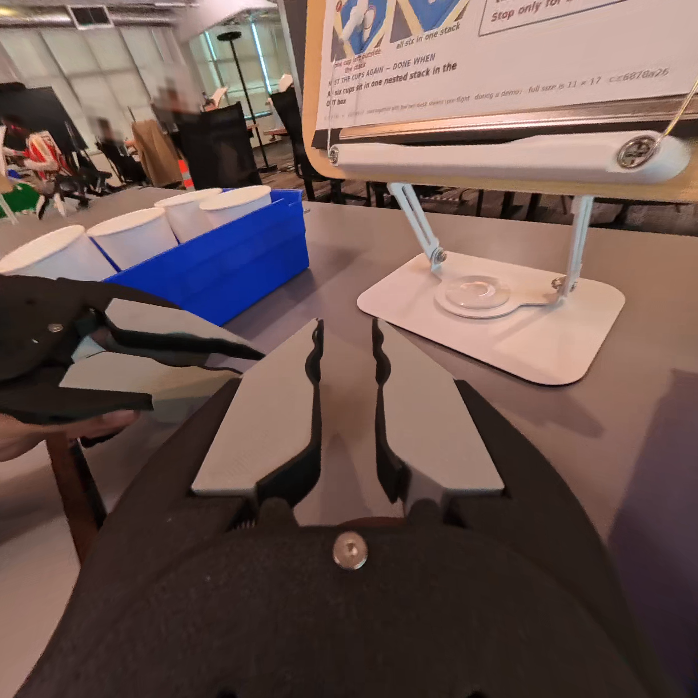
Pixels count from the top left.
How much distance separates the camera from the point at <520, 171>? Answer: It's 0.151 meters away.
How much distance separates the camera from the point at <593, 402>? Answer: It's 0.205 meters away.
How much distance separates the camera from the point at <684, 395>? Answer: It's 0.197 meters away.
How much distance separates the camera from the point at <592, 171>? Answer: It's 0.131 meters away.
